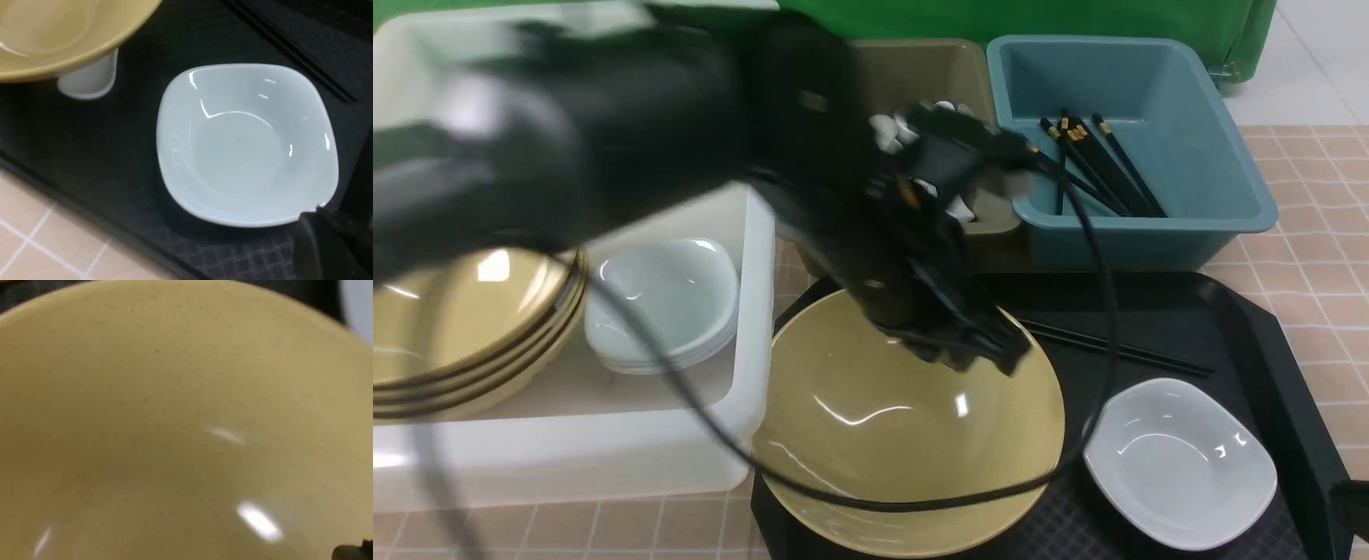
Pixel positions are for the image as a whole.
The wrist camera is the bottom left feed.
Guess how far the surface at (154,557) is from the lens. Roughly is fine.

About 25 cm

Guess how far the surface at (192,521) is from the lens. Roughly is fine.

About 25 cm

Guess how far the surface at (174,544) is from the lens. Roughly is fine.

About 25 cm

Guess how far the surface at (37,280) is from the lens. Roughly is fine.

About 26 cm

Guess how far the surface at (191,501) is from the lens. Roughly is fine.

About 25 cm

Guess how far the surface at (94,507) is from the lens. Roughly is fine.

About 24 cm

